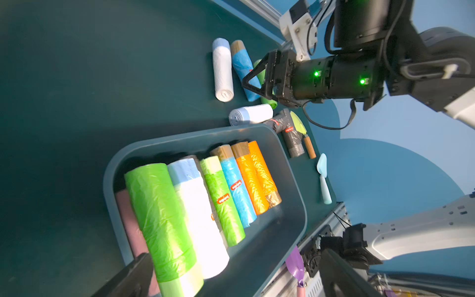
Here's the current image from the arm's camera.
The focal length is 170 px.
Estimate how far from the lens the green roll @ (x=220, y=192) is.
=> approx. 281 mm
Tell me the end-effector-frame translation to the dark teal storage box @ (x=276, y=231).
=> 96 mm right, then 223 mm down, then 211 mm forward
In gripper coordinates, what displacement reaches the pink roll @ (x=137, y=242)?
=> 113 mm left, then 80 mm down, then 70 mm forward
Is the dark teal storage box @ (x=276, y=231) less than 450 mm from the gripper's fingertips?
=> yes
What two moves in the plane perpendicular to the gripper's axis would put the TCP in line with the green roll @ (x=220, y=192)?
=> 24 mm left, then 84 mm down
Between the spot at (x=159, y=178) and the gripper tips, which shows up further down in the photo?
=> the gripper tips
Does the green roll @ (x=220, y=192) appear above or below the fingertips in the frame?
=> above
